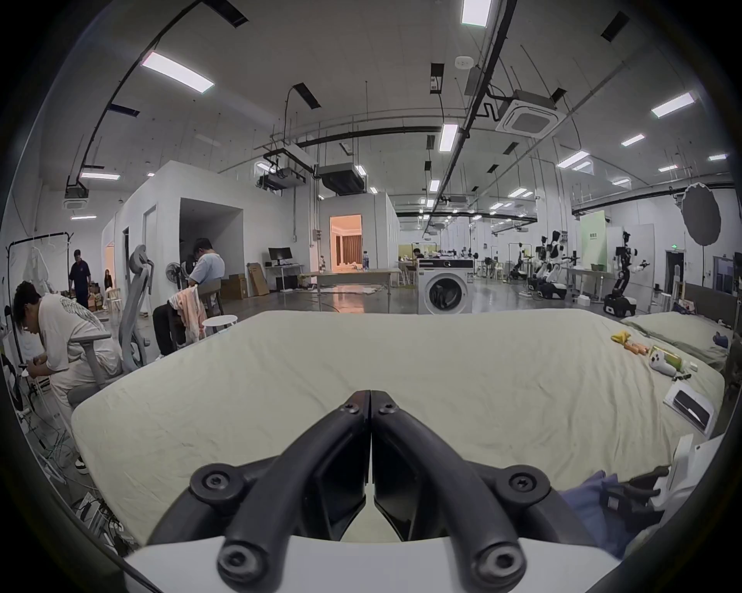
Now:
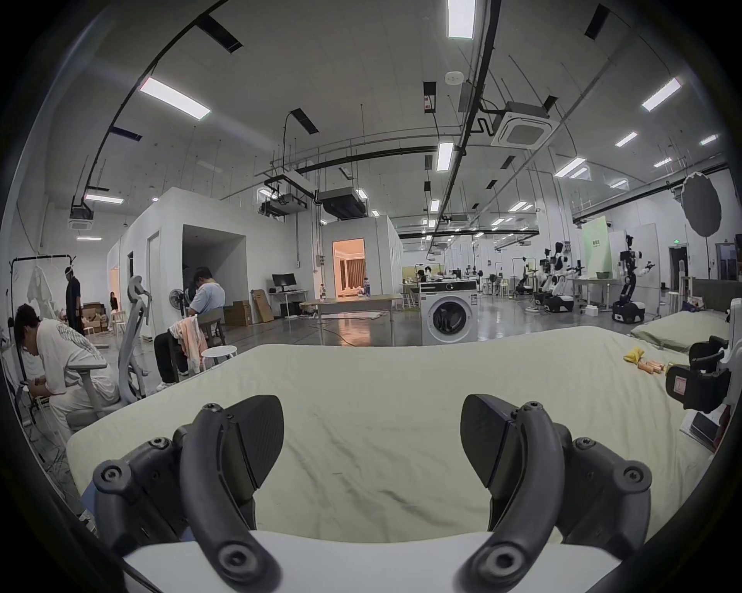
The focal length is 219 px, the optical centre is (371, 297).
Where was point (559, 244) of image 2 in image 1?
[556, 233]
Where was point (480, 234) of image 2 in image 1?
[478, 217]
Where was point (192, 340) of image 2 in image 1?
[191, 311]
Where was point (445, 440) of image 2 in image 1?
[451, 389]
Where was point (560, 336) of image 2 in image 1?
[552, 314]
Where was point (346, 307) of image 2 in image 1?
[343, 280]
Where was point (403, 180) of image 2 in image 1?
[404, 159]
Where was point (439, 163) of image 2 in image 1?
[441, 143]
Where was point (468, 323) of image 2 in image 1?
[463, 300]
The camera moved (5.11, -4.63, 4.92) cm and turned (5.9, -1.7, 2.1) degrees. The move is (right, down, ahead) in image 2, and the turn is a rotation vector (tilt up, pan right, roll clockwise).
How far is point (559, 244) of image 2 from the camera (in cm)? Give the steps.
Same point in image 1: (556, 233)
Lens distortion: too large to triangulate
Depth ≈ 358.0 cm
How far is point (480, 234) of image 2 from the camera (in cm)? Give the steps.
Same point in image 1: (478, 217)
Lens distortion: too large to triangulate
Depth ≈ 743.2 cm
